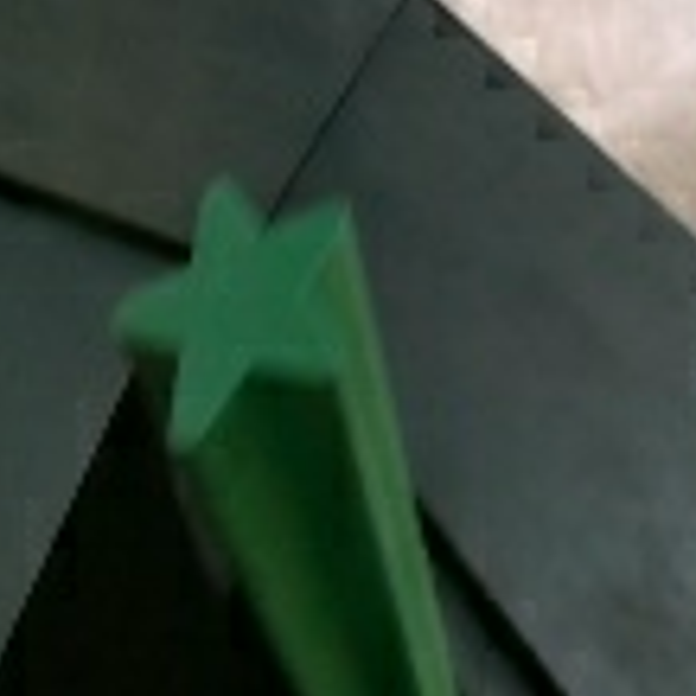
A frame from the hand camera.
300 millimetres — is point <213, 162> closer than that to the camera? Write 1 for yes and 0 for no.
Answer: 0
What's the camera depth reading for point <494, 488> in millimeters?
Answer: 435 millimetres
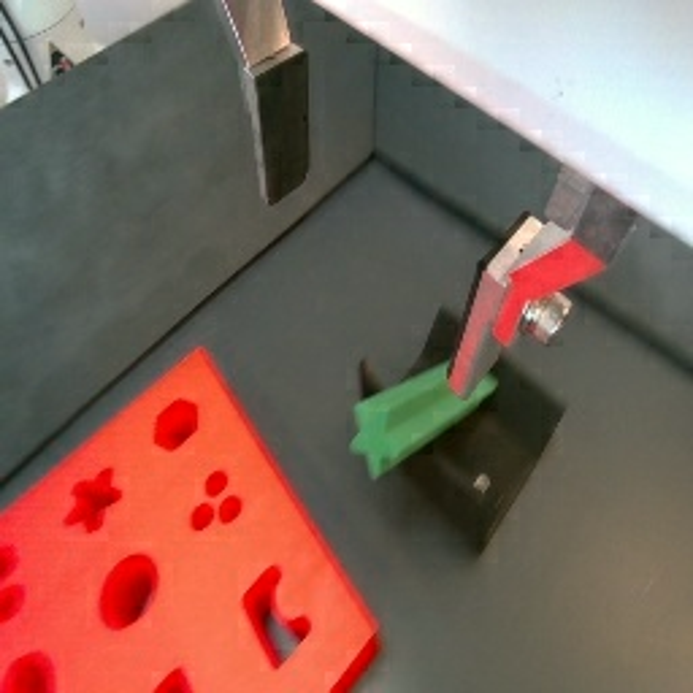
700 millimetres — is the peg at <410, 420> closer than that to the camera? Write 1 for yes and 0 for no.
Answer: 1
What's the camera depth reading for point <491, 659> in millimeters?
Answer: 283 millimetres
